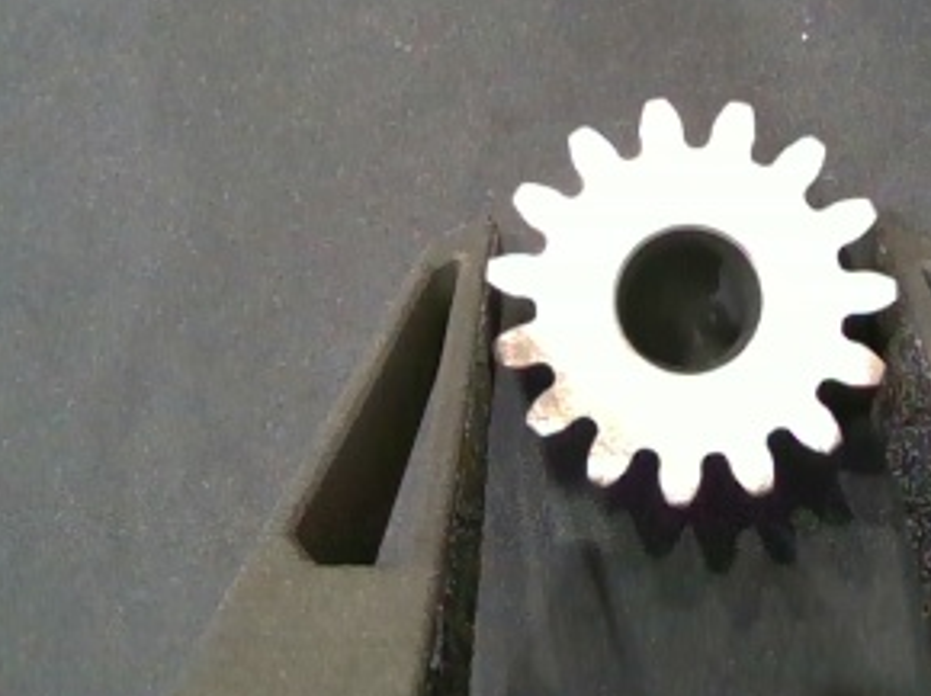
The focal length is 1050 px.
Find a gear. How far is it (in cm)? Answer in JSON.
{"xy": [691, 290], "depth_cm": 12.7}
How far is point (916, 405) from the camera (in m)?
0.104
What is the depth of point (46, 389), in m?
0.138
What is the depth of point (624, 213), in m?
0.113
